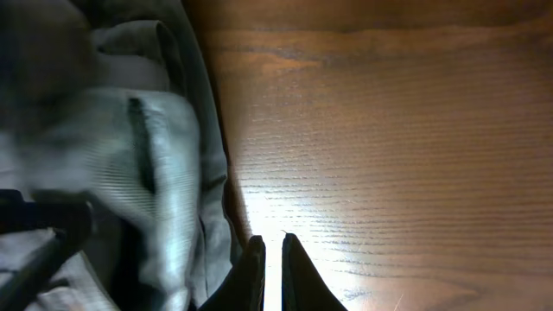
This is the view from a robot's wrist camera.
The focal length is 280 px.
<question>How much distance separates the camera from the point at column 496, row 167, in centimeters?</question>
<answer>Approximately 19.6 centimeters.</answer>
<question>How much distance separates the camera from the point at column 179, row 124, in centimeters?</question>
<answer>Approximately 20.4 centimeters.</answer>
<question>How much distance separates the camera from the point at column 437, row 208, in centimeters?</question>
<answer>Approximately 20.7 centimeters.</answer>
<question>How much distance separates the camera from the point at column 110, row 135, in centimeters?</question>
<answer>Approximately 19.8 centimeters.</answer>
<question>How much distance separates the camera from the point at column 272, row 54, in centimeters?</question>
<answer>Approximately 20.4 centimeters.</answer>
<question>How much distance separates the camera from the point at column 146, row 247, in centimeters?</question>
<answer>Approximately 21.0 centimeters.</answer>
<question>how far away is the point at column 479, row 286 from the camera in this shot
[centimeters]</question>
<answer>21.3 centimeters or so.</answer>
